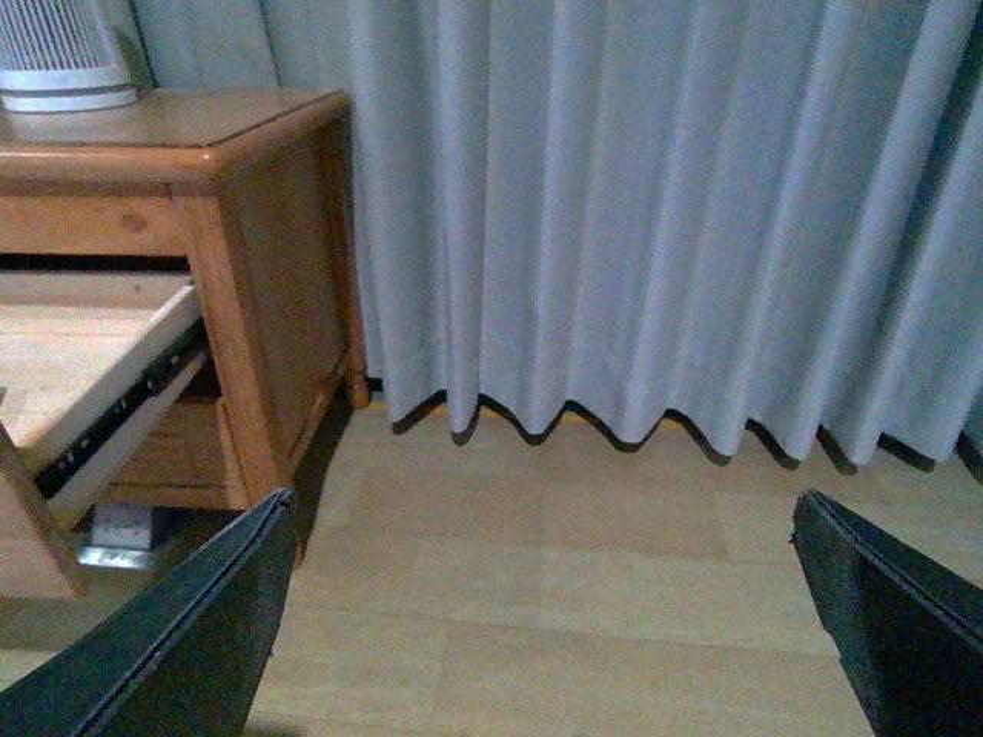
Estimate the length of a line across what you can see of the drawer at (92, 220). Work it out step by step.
Actual span ≈ 5.5 cm
Opposite edges: (92, 186), (92, 254)
Apparent span = 254 - 186 = 68 px
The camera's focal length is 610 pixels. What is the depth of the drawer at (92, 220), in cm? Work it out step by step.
Depth = focal length × actual span / apparent span = 610 × 5.5 / 68 = 49.3 cm
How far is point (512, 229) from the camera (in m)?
0.830
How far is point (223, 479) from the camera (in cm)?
64.1
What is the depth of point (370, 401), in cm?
107.5
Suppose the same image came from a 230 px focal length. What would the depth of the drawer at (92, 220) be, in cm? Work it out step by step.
Depth = focal length × actual span / apparent span = 230 × 5.5 / 68 = 18.6 cm
